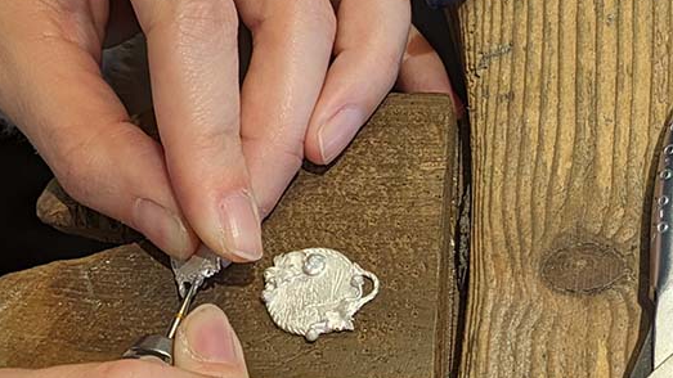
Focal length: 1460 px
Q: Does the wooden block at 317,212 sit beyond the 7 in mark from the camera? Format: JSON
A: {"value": true}
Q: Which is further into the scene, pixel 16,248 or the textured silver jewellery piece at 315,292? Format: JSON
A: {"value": "pixel 16,248"}
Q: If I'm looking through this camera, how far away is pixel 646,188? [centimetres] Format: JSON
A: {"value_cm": 33.0}
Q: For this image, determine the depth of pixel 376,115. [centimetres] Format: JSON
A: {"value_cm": 32.8}
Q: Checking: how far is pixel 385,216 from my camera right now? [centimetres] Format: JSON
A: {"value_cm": 31.4}
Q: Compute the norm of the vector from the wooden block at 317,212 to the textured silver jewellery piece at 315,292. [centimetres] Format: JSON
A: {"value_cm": 2.1}
